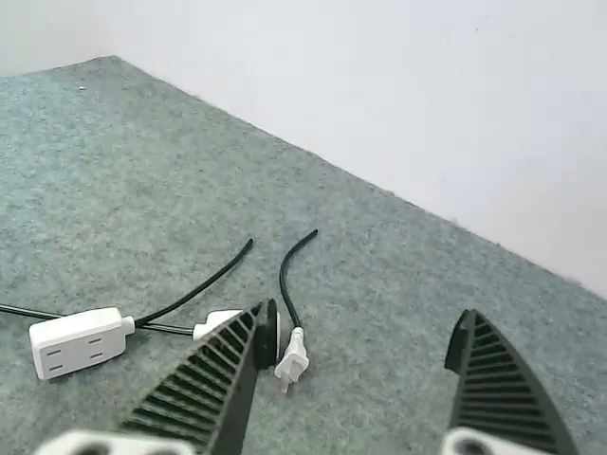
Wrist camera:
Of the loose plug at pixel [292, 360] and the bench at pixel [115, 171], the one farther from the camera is the bench.
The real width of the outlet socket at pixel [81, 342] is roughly 0.033 m.
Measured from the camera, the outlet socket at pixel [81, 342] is 0.255 m away.
